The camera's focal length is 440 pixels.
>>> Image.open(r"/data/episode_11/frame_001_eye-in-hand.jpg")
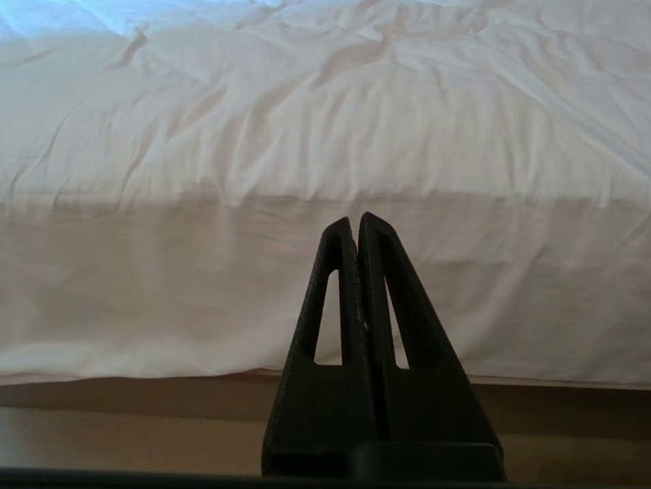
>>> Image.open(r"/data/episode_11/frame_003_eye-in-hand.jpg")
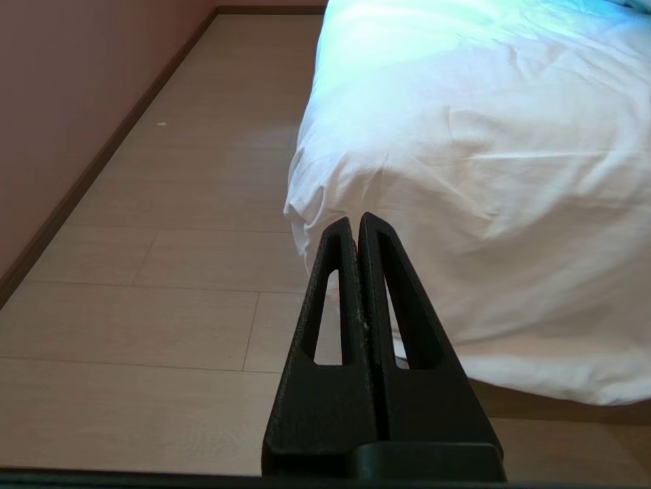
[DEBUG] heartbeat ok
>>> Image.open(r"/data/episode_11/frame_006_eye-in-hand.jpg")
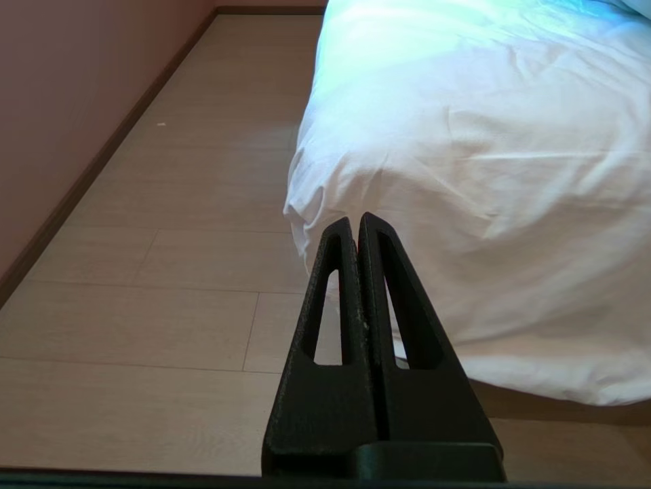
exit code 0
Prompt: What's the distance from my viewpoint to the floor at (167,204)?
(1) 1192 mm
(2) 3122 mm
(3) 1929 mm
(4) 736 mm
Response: 1

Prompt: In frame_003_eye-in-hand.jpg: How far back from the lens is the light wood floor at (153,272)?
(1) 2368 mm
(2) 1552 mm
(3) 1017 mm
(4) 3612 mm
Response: 3

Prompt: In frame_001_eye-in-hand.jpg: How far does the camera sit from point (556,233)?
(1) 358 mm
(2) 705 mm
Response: 1

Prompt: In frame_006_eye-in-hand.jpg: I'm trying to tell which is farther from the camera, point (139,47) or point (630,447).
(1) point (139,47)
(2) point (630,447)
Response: 1

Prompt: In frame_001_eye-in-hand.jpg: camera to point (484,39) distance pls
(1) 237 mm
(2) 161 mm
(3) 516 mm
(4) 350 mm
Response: 3

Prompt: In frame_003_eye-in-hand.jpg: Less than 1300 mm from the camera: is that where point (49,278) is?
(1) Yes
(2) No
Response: 1

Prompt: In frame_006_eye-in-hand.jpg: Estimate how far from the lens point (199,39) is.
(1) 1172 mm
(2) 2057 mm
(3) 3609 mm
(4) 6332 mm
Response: 2

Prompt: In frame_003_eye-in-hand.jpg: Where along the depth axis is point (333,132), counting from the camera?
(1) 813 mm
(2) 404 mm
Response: 2

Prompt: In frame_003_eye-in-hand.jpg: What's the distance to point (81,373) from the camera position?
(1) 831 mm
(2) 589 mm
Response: 1

